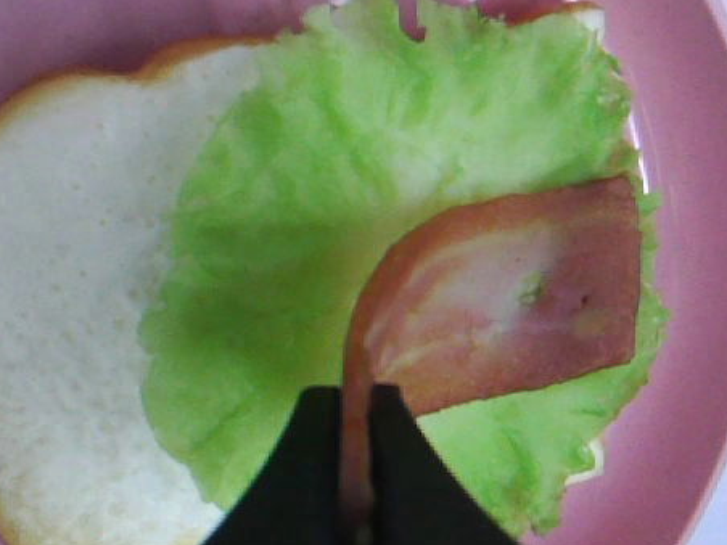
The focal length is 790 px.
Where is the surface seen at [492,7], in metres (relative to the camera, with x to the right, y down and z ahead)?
(0.028, -0.058, 0.171)

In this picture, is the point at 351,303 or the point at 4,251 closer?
the point at 4,251

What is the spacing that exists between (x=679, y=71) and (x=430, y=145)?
0.215 feet

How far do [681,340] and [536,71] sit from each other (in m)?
0.09

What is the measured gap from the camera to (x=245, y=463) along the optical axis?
146mm

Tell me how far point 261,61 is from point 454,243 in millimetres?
48

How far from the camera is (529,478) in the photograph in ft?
0.58

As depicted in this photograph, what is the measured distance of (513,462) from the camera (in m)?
0.18

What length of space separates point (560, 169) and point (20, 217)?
0.340ft

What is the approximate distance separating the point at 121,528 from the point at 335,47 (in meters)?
0.09

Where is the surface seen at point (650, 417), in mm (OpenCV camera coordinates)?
(73, 36, 206)

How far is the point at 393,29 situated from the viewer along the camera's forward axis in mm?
141

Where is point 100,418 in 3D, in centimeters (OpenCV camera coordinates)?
(-4.5, 2.5, 13.6)

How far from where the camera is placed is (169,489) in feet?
0.47

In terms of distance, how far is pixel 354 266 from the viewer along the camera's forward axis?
5.69 inches

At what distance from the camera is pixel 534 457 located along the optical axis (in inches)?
6.99

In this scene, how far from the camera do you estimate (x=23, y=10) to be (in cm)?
13.4

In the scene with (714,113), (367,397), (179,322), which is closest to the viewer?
(367,397)

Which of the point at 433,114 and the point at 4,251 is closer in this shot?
the point at 4,251

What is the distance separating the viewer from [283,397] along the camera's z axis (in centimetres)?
14.6

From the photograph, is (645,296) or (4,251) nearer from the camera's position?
(4,251)

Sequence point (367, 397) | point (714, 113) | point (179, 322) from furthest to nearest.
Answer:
point (714, 113) → point (179, 322) → point (367, 397)
